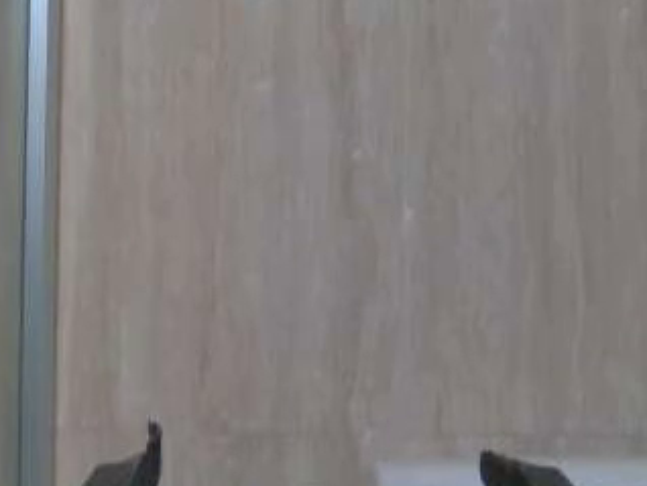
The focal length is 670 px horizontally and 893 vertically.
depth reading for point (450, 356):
825 mm
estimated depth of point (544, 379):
828 mm
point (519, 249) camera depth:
842 mm
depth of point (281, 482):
796 mm
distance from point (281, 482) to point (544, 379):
339 mm
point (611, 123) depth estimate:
861 mm
